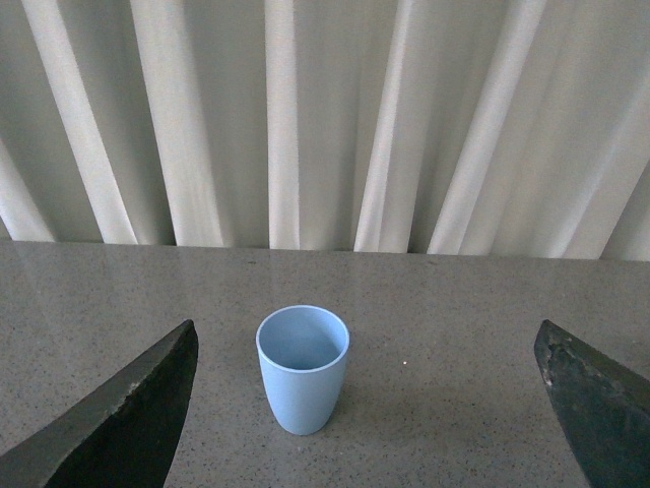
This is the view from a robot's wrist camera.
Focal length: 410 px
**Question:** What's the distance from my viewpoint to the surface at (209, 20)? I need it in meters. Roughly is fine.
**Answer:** 0.48 m.

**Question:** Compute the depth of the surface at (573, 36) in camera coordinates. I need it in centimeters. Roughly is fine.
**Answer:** 48 cm.

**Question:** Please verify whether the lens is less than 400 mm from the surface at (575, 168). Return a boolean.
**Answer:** False

